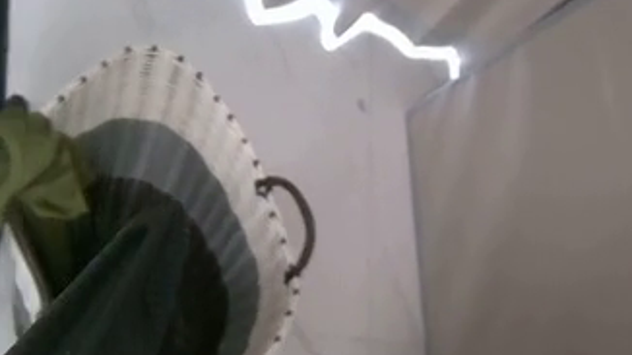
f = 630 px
Need to know the nearer one: point <63, 8> or point <404, 158>.
A. point <63, 8>
B. point <404, 158>
Answer: A
Point <146, 179> to point <536, 243>, how far?
A. 1.1m
B. 0.7m
C. 0.5m
D. 0.3m
Answer: B
Looking at this photo, what's the depth of point <536, 243>?
A. 0.6m
B. 2.5m
C. 1.2m
Answer: C
